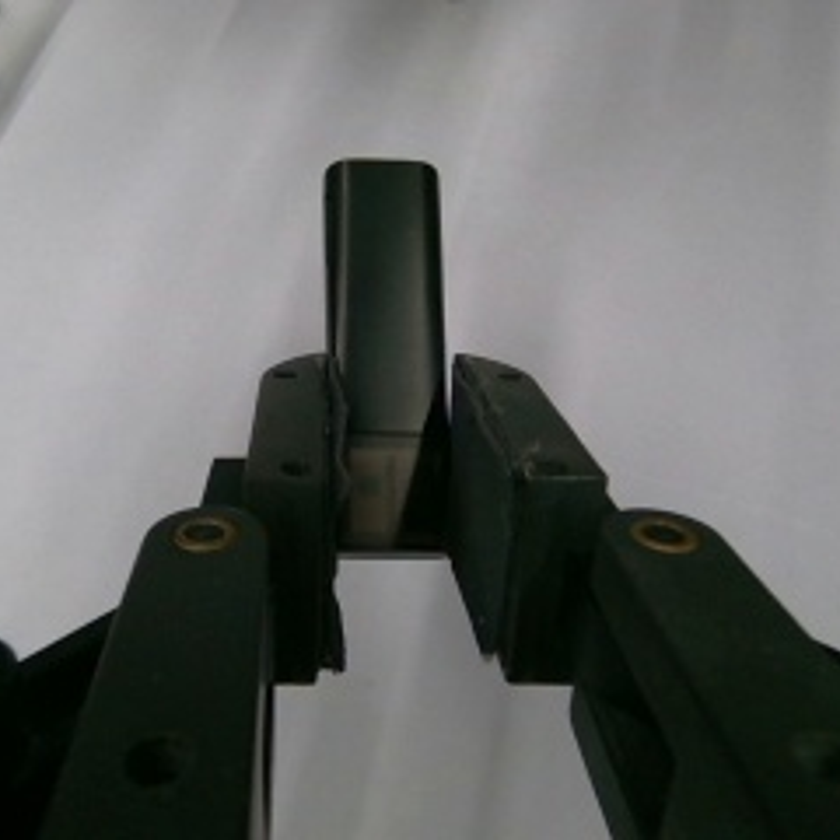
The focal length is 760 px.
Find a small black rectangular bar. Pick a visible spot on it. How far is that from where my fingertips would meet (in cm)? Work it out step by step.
Where the fingertips would meet: at (404, 470), depth ≈ 11.4 cm
Small black rectangular bar: at (383, 229), depth ≈ 10.1 cm
Forward = object depth − fingertip depth = 10.1 − 11.4 = -1.3 cm
Right of the fingertips ≈ -0.4 cm
Down from the fingertips ≈ -3.3 cm
Distance = √(forward² + right² + down²) = √((-1.3)² + (-0.4)² + (-3.3)²) = 3.6 cm
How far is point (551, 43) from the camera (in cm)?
19.5
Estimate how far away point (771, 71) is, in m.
0.185
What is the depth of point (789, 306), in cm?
16.0
